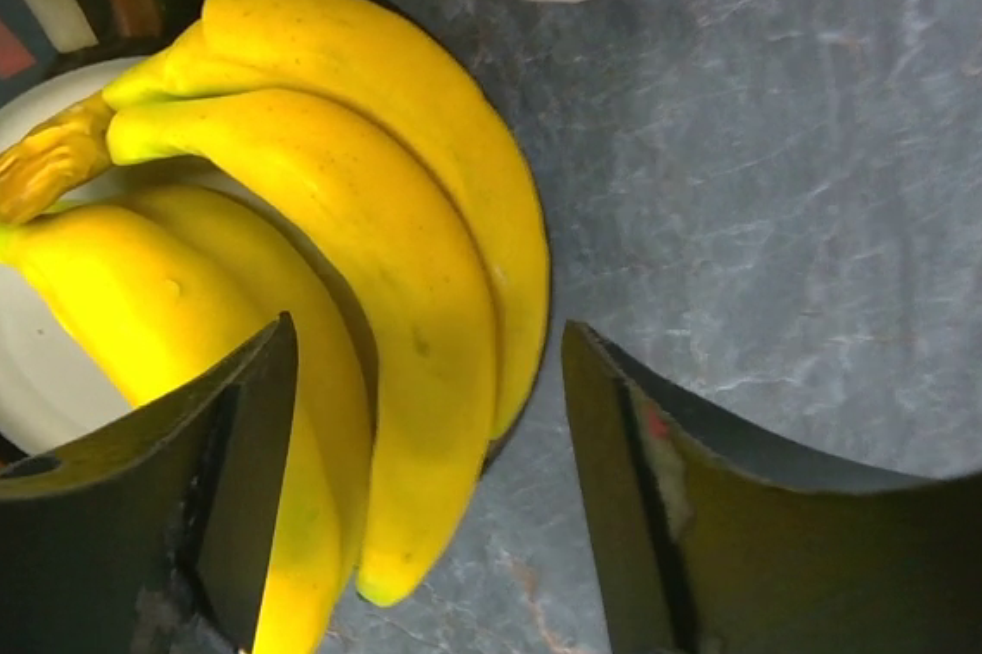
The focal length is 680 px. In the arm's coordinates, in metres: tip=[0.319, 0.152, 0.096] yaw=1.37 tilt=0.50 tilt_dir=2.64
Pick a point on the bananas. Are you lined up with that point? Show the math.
Bananas: pixel (380, 230)
Where the gripper would land: (430, 342)
Error right in the picture ≈ -0.010 m
Error up in the picture ≈ 0.028 m
Picture right, in the arm's axes = (cos(yaw), sin(yaw)) = (cos(1.37), sin(1.37)) = (0.199, 0.980)
Picture up, in the arm's axes = (-sin(yaw), cos(yaw)) = (-0.980, 0.199)
Move = error right × picture right + error up × picture up = -0.010 × (0.199, 0.980) + 0.028 × (-0.980, 0.199) = (-0.029, -0.004) m
Target = tip + move = (0.319, 0.152) + (-0.029, -0.004) = (0.290, 0.148) m
Length of the move = √((-0.029)² + (-0.004)²) = 0.029 m
Lined up (within 0.02 m)? 0.029 ≥ 0.02, so no
